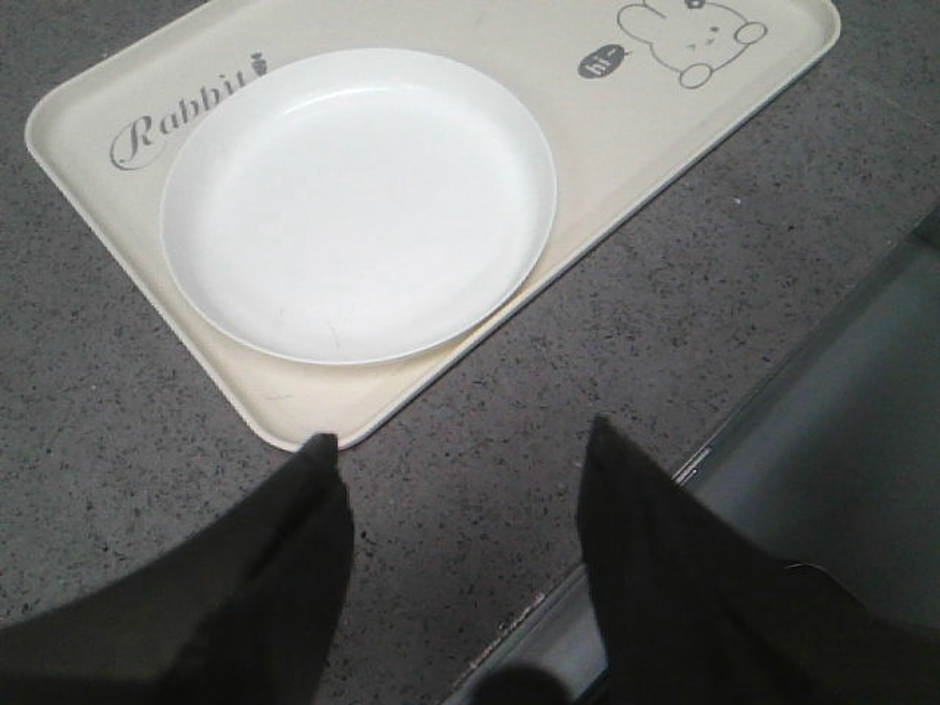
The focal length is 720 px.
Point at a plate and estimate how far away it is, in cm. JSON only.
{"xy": [362, 197], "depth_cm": 35.5}
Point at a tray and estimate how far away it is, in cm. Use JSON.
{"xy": [87, 141], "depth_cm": 38.2}
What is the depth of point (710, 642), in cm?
7.7
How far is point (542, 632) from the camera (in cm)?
26.2
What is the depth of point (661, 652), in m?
0.089
